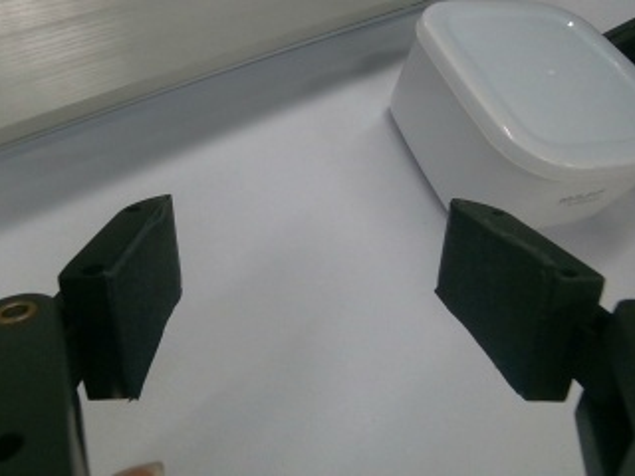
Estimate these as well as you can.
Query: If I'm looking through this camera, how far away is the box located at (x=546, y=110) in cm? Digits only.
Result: 20.6
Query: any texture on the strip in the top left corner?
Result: Yes, it has faint streaks running along it, like wood grain.
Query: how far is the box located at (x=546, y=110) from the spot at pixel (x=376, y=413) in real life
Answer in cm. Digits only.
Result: 15.6
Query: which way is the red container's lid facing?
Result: Up, but the container is white, not red.
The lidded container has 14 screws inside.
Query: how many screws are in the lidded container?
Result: There are 14 screws in it.
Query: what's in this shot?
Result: A white lidded container sits on a plain pale surface beyond two dark gripper fingers, with a light streaked strip at the top left.
